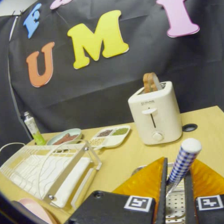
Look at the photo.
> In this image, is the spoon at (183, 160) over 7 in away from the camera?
no
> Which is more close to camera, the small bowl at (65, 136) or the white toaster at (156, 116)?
the white toaster
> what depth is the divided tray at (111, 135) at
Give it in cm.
around 56.7 cm
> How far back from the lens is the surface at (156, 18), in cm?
around 55.0 cm
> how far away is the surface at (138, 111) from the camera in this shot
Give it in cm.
around 37.6 cm
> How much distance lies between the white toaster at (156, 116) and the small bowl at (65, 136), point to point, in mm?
around 536 mm
